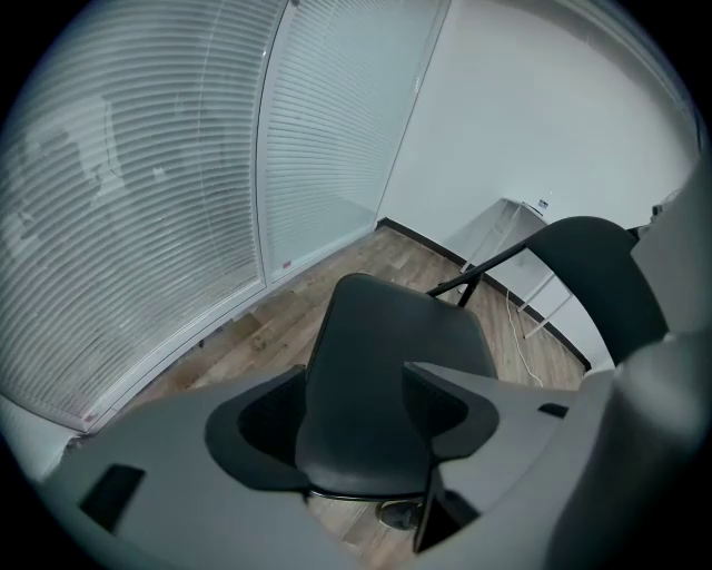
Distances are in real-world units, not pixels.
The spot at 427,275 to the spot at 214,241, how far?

My estimate is 51.8 inches.

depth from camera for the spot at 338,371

Estimated at 8.9 inches.

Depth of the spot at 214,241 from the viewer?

Roughly 17.8 inches from the viewpoint.

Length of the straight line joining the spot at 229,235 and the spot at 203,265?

Around 5.5 inches, point to point.

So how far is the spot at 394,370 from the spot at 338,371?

Approximately 3.5 inches.

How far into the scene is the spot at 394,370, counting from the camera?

9.6 inches, roughly.

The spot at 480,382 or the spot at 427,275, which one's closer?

the spot at 480,382

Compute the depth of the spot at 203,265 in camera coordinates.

Somewhere near 18.0 inches.

